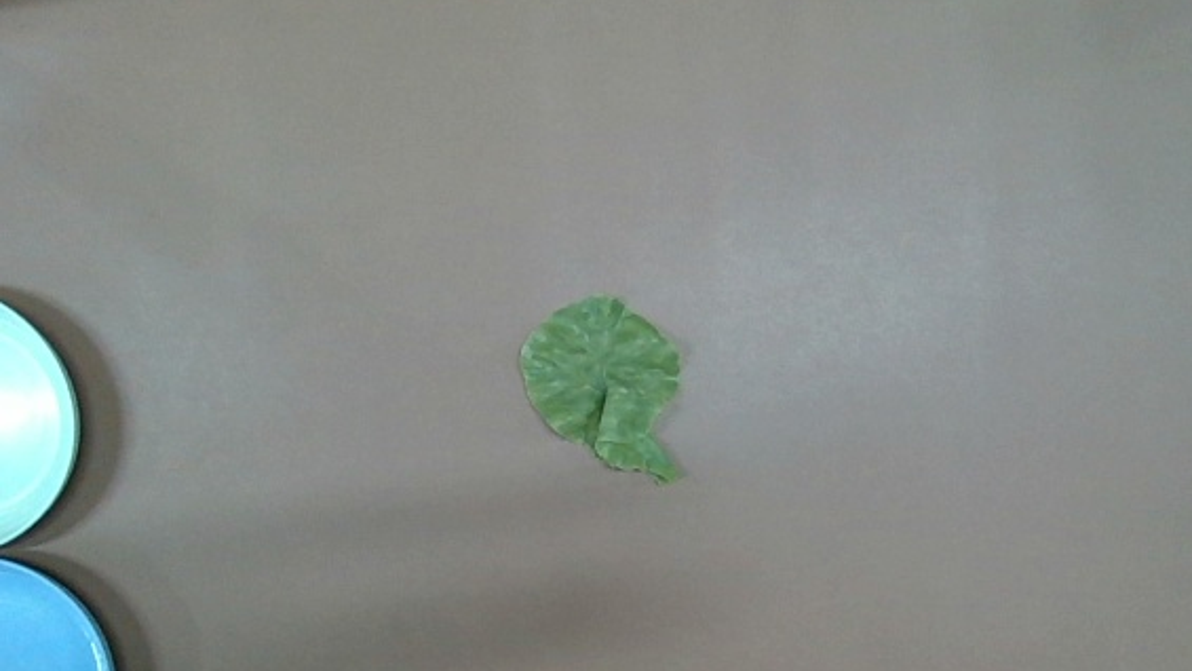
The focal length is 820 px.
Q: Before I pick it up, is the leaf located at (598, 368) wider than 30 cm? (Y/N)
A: N
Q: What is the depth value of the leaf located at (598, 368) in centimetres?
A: approximately 60.3 cm
